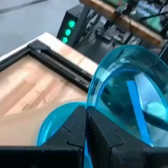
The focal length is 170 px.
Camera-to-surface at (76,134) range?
The surface at (76,134) sits 7 cm from the camera.
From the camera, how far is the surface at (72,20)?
Measured from the camera, the surface at (72,20) is 185 cm away.
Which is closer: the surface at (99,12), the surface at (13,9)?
Measured from the camera, the closer of the surface at (99,12) and the surface at (13,9) is the surface at (99,12).
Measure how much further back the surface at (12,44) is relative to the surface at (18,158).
The surface at (12,44) is farther from the camera than the surface at (18,158) by 178 cm.
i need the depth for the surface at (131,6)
Seen from the camera, the surface at (131,6) lies at a depth of 143 cm.
